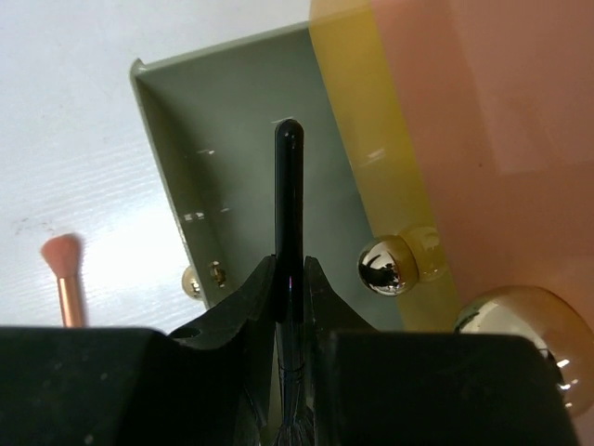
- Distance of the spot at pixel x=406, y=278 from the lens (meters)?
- approximately 0.126 meters
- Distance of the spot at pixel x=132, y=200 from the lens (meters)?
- approximately 0.256 meters
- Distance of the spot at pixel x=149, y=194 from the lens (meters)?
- approximately 0.257 meters
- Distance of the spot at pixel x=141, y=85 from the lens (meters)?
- approximately 0.160 meters
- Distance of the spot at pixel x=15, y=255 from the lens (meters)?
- approximately 0.252 meters
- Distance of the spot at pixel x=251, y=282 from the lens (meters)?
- approximately 0.113 meters
